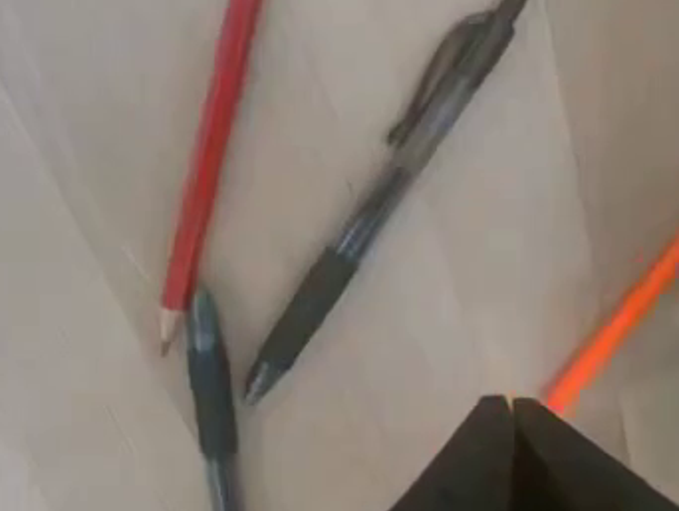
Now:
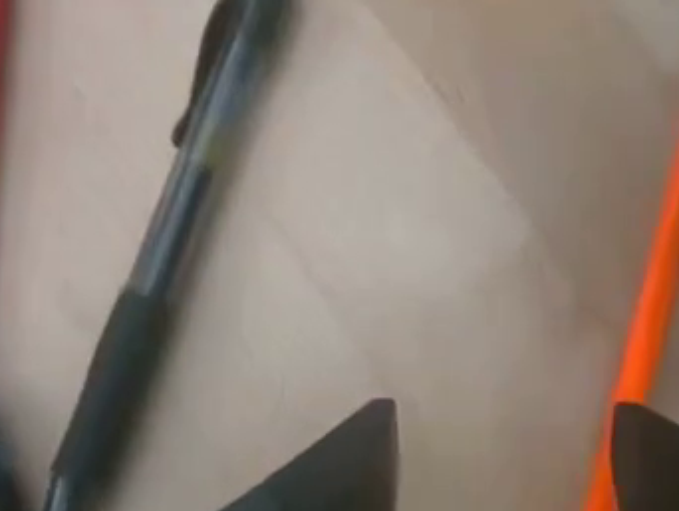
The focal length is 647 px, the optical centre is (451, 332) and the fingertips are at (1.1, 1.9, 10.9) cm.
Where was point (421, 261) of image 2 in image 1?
[516, 269]
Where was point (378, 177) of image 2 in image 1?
[512, 205]
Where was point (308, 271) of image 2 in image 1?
[445, 258]
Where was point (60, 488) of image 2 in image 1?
[264, 369]
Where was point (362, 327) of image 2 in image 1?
[466, 302]
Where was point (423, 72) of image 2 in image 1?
[572, 135]
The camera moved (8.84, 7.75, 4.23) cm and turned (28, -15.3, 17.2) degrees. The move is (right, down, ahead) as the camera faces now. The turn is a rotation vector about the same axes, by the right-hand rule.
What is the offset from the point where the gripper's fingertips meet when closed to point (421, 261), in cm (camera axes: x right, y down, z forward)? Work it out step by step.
In image 1: (516, 269)
Lens distortion: small
Without the rotation = (516, 269) rotated by (-28, 15.3, -17.2) degrees = (739, 554)
Disparity in x = 739 - 421 = 318 px
Pixels from centre = 739 - 451 = 288 px
Depth = (focal length * move right - pixels from centre * move ahead) / disparity = (647 * 8.84 - 288 * 4.23) / 318 = (5719.48 - 1218.24) / 318 = 4501.24 / 318 = 14.2 cm
Right of the camera = (x - centre x) * depth / focal length = (421 - 451) * 14.2 / 647 = -0.7 cm
Down from the camera = (y - centre y) * depth / focal length = (261 - 332) * 14.2 / 647 = -1.6 cm
Offset = (right, down, depth) - fingertips = (-0.7, -1.6, 14.2) - (1.1, 1.9, 10.9) = (-1.8, -3.5, 3.3) cm
Between the fingers? no
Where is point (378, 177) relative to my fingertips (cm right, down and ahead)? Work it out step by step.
In image 1: (512, 205)
Lens distortion: small
Without the rotation = (512, 205) rotated by (-28, 15.3, -17.2) degrees = (705, 485)
Disparity in x = 705 - 378 = 327 px
Pixels from centre = 705 - 451 = 254 px
Depth = (focal length * move right - pixels from centre * move ahead) / disparity = (647 * 8.84 - 254 * 4.23) / 327 = (5719.48 - 1074.42) / 327 = 4645.06 / 327 = 14.2 cm
Right of the camera = (x - centre x) * depth / focal length = (378 - 451) * 14.2 / 647 = -1.6 cm
Down from the camera = (y - centre y) * depth / focal length = (177 - 332) * 14.2 / 647 = -3.4 cm
Offset = (right, down, depth) - fingertips = (-1.6, -3.4, 14.2) - (1.1, 1.9, 10.9) = (-2.7, -5.3, 3.3) cm
Between the fingers? no
